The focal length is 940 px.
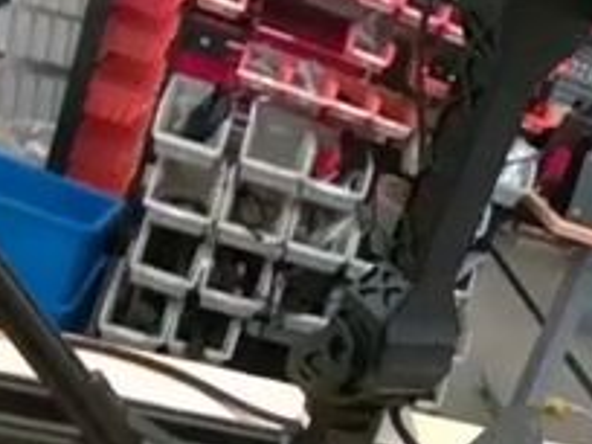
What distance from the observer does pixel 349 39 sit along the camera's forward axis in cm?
223.5

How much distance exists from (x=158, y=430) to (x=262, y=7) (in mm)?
1770

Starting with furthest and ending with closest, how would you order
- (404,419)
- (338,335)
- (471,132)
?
(404,419), (338,335), (471,132)

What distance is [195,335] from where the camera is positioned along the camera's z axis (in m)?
2.349

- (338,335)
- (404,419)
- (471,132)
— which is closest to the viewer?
(471,132)

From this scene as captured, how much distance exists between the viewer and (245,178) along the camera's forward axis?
223.9 centimetres

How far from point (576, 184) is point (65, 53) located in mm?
1343

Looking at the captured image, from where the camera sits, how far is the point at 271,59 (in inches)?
88.78

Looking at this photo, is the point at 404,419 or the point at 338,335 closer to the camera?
the point at 338,335

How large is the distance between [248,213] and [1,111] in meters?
0.816

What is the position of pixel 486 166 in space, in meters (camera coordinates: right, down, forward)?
(0.117, -0.034, 0.574)

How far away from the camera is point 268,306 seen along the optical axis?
2299mm

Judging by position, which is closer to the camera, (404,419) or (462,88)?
(462,88)

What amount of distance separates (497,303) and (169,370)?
308.7 cm

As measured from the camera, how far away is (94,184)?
8.814ft

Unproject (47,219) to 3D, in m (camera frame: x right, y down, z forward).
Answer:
(-0.527, -0.001, 2.280)

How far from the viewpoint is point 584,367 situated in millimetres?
3431

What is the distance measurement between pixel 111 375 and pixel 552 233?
170.5 centimetres

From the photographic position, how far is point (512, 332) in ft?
11.359

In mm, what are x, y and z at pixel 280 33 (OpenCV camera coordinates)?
(-23, -437, 2295)

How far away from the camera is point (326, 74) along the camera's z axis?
2252 mm

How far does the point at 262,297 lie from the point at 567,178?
801 mm
